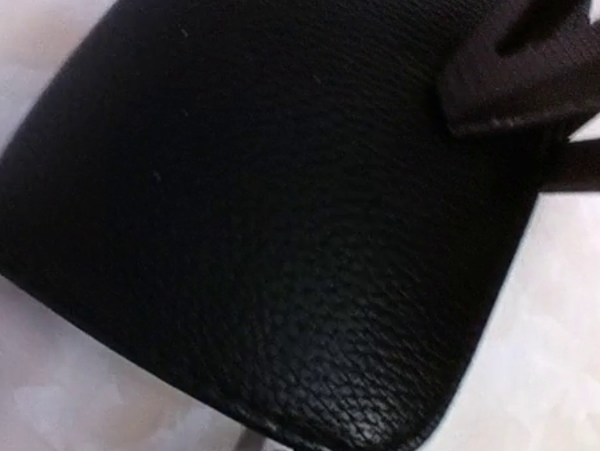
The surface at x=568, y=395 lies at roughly 12.0 centimeters from the camera.
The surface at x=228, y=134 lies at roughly 8.0 centimeters from the camera.
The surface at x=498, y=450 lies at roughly 11.0 centimeters from the camera.
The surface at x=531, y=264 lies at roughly 12.5 centimeters from the camera.
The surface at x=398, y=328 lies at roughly 7.7 centimeters from the camera.
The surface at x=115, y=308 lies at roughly 7.1 centimeters from the camera.
